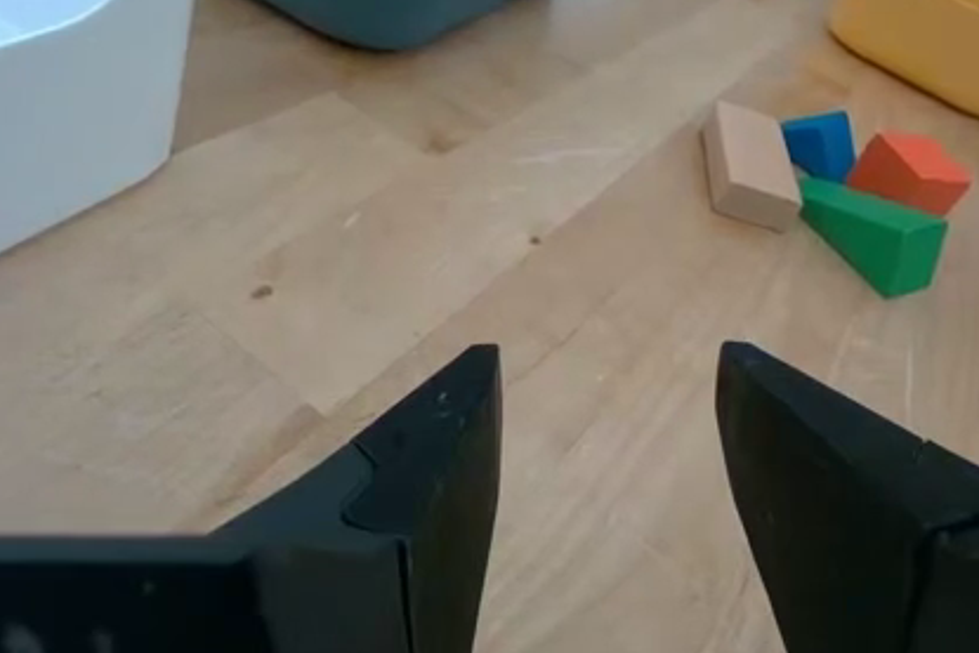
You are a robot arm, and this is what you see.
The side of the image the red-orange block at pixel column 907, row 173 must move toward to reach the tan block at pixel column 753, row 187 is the left.
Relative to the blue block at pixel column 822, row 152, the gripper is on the left.
